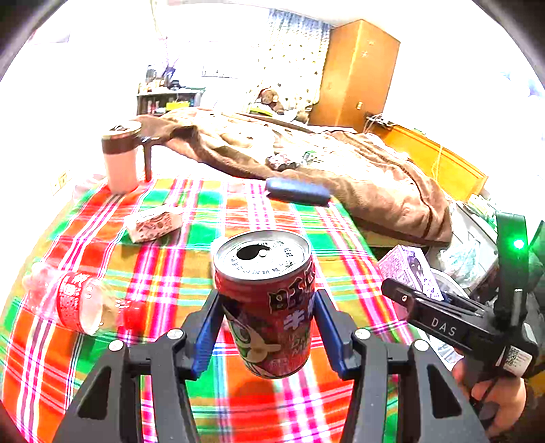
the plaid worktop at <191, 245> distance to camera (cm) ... 27.3
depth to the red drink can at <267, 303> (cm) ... 9.4
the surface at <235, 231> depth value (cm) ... 31.6
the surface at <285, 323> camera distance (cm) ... 9.9
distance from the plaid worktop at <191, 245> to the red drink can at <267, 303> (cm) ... 21.1
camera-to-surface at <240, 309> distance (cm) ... 9.7
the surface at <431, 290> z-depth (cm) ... 15.8
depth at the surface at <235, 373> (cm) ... 16.3
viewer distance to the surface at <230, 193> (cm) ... 41.1
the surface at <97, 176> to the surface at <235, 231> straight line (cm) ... 52.3
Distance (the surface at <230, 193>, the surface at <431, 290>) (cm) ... 37.7
